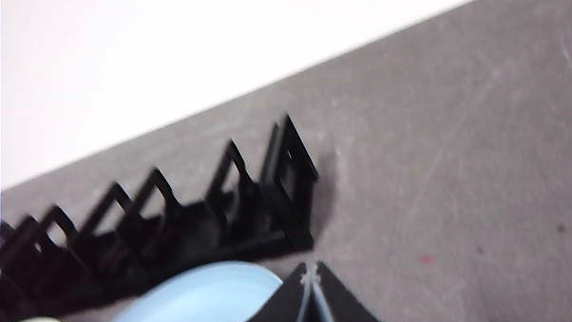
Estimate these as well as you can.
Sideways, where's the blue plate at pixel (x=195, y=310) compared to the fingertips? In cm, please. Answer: Left by 9.9 centimeters.
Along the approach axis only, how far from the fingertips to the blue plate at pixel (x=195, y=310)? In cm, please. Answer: 19.2 centimeters.
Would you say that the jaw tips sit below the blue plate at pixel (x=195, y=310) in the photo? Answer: No.
